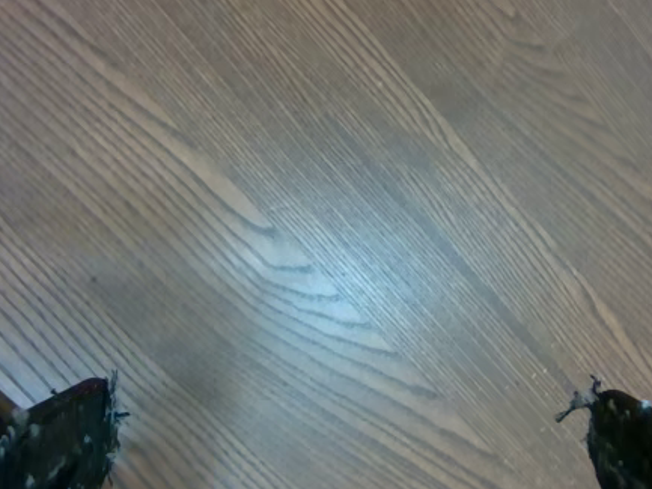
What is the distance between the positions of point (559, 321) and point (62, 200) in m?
0.391

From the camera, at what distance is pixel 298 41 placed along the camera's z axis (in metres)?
0.370

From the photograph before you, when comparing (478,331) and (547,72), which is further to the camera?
(547,72)

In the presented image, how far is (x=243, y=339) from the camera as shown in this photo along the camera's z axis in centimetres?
35.0

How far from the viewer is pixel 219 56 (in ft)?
1.171

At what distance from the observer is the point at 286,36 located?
36.8 cm

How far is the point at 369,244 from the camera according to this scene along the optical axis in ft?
1.225

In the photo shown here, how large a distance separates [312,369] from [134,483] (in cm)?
13.7

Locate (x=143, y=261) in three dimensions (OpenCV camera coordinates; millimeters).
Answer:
(-122, 11, 339)

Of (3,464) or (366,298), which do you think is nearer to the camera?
(3,464)

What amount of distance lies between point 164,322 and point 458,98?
285mm

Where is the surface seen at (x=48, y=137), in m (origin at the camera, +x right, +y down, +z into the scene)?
(-0.181, -0.070, 0.331)

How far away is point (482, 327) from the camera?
390mm

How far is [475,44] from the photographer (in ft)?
1.321

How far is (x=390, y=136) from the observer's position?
382 mm

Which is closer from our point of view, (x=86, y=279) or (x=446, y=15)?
(x=86, y=279)

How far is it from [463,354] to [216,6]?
32.3 cm

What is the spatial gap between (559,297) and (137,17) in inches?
15.49

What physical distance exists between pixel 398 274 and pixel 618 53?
0.303m

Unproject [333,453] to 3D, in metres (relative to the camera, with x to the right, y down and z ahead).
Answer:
(0.006, 0.153, 0.359)

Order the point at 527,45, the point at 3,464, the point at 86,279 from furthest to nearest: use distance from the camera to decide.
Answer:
the point at 527,45 > the point at 86,279 > the point at 3,464

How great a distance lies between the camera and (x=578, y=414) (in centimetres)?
40.5

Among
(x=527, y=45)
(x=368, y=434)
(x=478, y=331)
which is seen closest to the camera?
(x=368, y=434)
